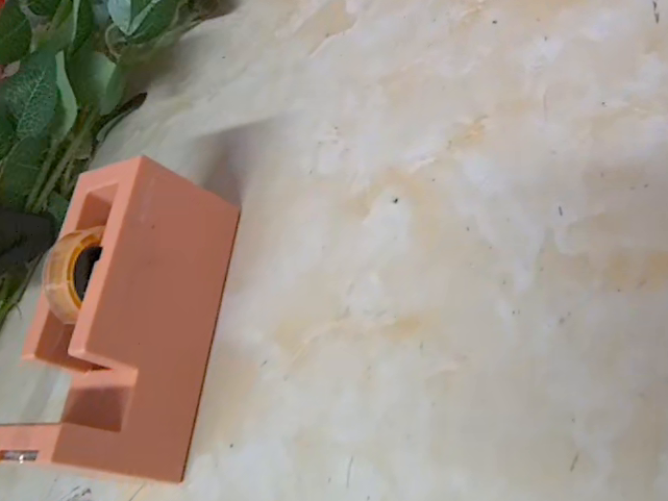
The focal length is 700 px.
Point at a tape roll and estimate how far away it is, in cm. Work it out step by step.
Position in the image: (78, 248)
Edge pixels: (53, 311), (83, 229)
Size in the image = √((83 − 53)² + (311 − 229)²) = 87 px
Physical size ≈ 3.3 cm
Depth = focal length × physical size / size in the image = 700 × 3.3 / 87 = 26.6 cm
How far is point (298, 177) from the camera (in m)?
0.323
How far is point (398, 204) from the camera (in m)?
0.283
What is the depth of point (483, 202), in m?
0.260
